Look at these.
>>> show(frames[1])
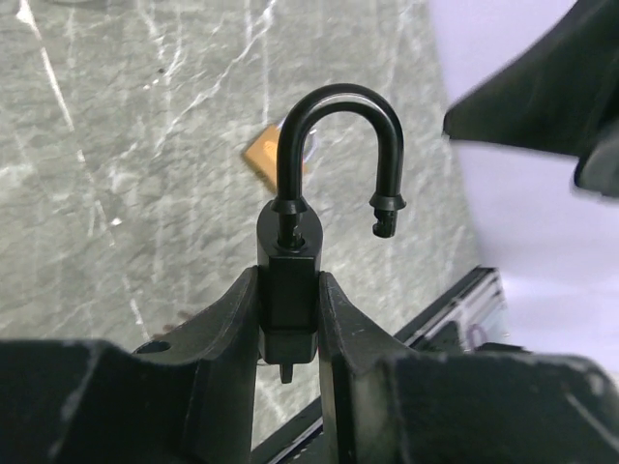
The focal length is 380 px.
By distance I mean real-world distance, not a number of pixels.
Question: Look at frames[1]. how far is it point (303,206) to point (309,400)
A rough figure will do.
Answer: About 37 cm

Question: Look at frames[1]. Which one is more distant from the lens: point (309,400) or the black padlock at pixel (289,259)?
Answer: Point (309,400)

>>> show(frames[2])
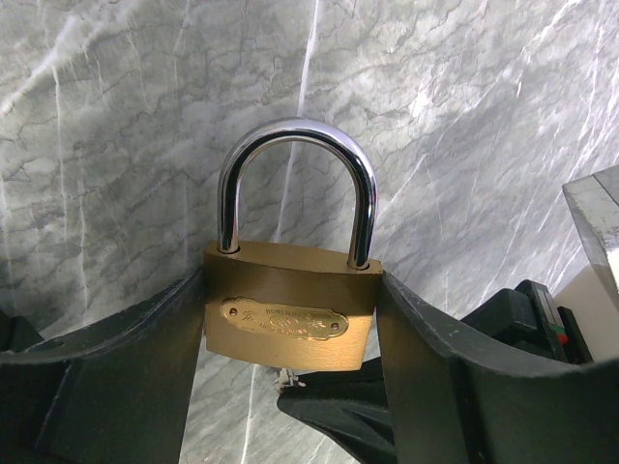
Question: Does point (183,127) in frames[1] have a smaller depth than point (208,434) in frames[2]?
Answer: No

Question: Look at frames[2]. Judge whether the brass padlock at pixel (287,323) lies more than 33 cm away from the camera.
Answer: No

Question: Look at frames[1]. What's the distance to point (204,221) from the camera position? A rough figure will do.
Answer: About 36 cm

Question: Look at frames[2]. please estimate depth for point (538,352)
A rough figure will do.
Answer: About 14 cm

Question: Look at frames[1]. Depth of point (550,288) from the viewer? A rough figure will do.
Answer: About 70 cm

